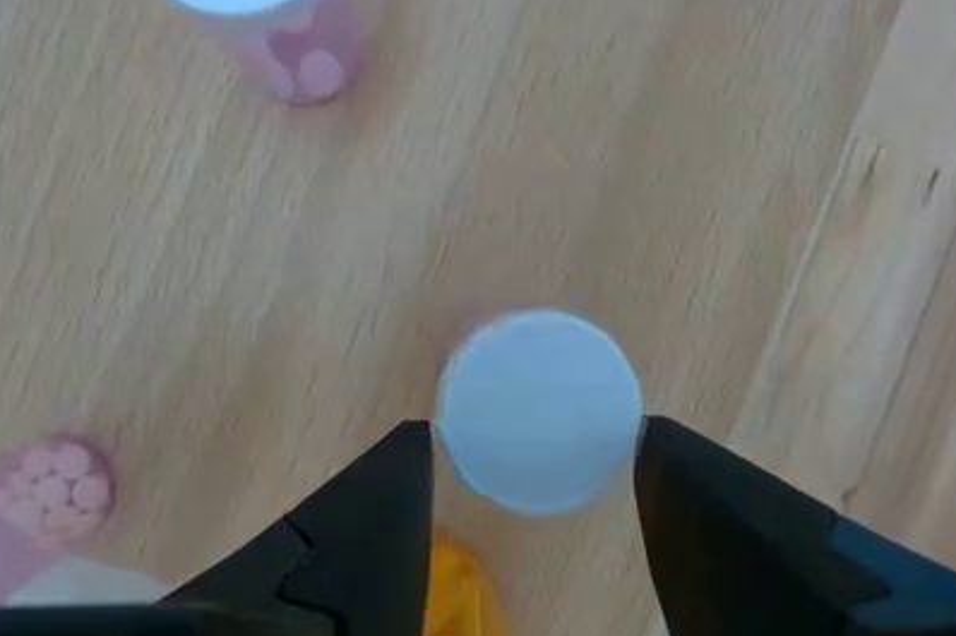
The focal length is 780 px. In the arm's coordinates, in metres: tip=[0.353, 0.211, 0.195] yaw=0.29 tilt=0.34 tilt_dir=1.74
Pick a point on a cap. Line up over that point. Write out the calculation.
Cap: pixel (541, 409)
Going straight down, the gripper lands at: (533, 455)
Error right in the image: about 0.000 m
Error up in the image: about 0.008 m
Image right, in the arm's axes = (cos(yaw), sin(yaw)) = (cos(0.29), sin(0.29)) = (0.958, 0.286)
Image up, in the arm's axes = (-sin(yaw), cos(yaw)) = (-0.286, 0.958)
Move = error right * image right + error up * image up = 0.000 * (0.958, 0.286) + 0.008 * (-0.286, 0.958) = (-0.002, 0.008) m
Goal = tip + move = (0.353, 0.211) + (-0.002, 0.008) = (0.351, 0.219) m
Length of the move = sqrt((-0.002)^2 + 0.008^2) = 0.008 m
Lined up before moving (within 0.02 m)? 0.008 < 0.02, so yes
